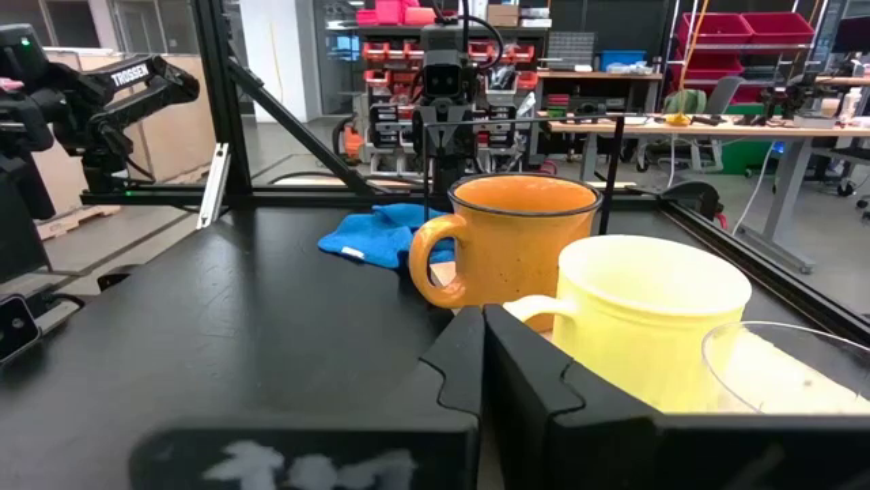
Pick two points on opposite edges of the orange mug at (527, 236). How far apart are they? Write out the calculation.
Real span ≈ 12.1 cm
Endpoints: (412, 245), (589, 232)
Span in the image = √((589 − 412)² + (245 − 232)²) = 177 px
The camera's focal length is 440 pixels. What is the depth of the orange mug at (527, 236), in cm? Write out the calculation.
Depth = focal length × real span ÷ span in the image = 440 × 12.1 ÷ 177 = 30.1 cm
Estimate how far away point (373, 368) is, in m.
0.353
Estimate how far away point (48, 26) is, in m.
3.687
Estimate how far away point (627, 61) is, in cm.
358.3
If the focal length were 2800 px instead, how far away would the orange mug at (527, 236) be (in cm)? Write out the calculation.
Depth = focal length × real span ÷ span in the image = 2800 × 12.1 ÷ 177 = 191.4 cm
